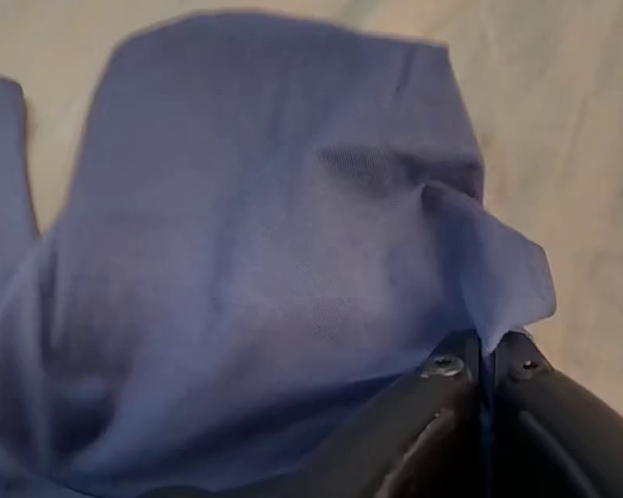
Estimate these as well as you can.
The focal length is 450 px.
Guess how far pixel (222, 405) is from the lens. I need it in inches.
~5.0 in
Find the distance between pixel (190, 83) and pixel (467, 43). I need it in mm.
~111 mm
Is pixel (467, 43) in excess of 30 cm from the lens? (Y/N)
N
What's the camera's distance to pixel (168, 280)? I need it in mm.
~143 mm
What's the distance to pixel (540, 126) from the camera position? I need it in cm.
~13.5 cm
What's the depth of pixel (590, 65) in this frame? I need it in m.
~0.139 m
